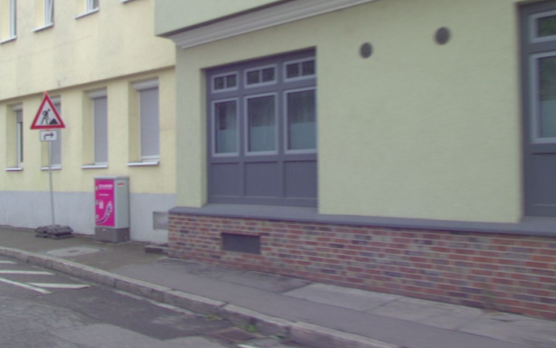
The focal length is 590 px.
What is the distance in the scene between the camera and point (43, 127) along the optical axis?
11632 millimetres

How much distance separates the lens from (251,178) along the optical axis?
8.35 metres

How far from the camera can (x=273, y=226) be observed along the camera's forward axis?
7.71 m

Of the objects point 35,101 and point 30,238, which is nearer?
point 30,238

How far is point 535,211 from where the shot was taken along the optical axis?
5862 millimetres

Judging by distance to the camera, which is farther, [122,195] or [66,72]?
[66,72]

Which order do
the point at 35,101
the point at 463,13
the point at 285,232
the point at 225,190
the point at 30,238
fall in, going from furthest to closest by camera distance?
the point at 35,101
the point at 30,238
the point at 225,190
the point at 285,232
the point at 463,13

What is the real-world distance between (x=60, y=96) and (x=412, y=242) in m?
8.72

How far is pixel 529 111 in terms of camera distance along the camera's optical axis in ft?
19.3

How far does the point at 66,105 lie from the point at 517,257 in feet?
31.3

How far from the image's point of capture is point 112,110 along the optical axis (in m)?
11.3

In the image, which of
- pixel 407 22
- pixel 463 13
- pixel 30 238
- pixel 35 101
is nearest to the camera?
pixel 463 13

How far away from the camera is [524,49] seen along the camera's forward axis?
5809 millimetres

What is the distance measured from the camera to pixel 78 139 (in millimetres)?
11953

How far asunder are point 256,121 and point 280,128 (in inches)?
34.3

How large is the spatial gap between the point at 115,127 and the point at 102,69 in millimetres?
1158

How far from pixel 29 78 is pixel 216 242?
23.8 feet

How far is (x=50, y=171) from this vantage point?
41.4 feet

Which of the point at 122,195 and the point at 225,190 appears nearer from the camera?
the point at 225,190

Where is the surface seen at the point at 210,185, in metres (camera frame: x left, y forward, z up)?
(1.04, 8.82, -0.17)

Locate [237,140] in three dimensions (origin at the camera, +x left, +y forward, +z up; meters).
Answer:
(0.62, 8.87, 0.50)

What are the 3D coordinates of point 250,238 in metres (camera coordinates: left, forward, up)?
(0.41, 8.27, -0.88)

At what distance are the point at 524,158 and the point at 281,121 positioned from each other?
314 cm
